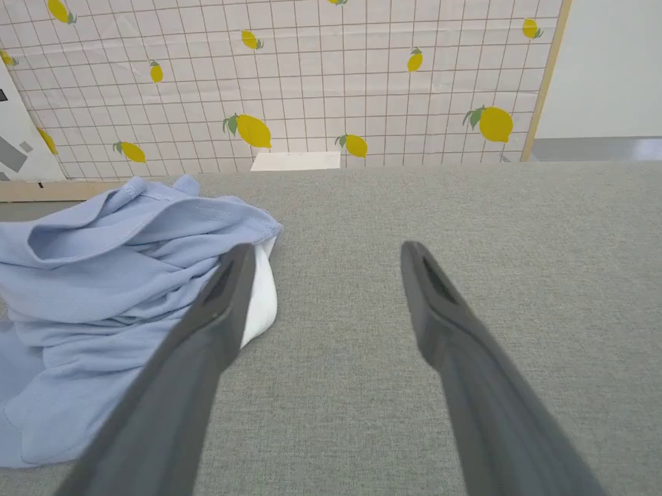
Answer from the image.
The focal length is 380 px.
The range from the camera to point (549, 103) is 104.9 cm.
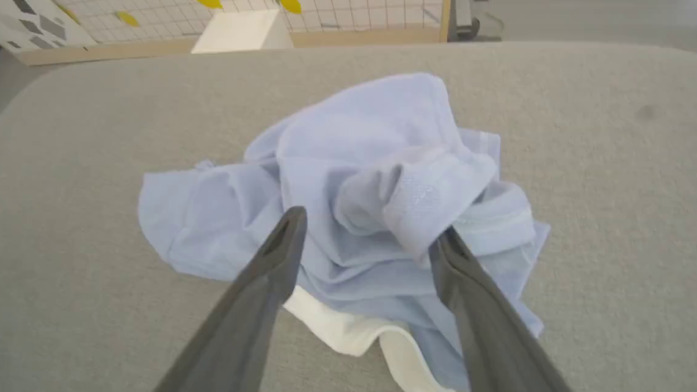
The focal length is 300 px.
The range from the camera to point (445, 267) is 8.3 cm.
